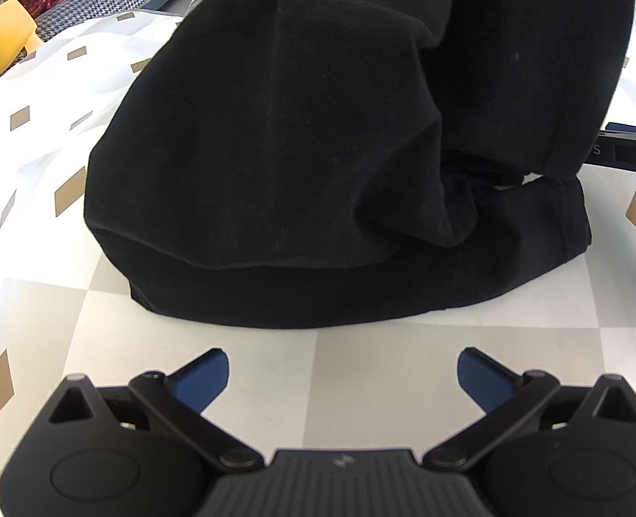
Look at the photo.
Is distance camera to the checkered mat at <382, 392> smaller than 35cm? Yes
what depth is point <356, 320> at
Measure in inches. 8.0in
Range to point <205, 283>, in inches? 8.2in
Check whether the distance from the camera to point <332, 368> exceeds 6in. Yes
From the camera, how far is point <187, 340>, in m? 0.214m
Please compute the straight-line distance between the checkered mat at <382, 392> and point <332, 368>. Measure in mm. 31mm
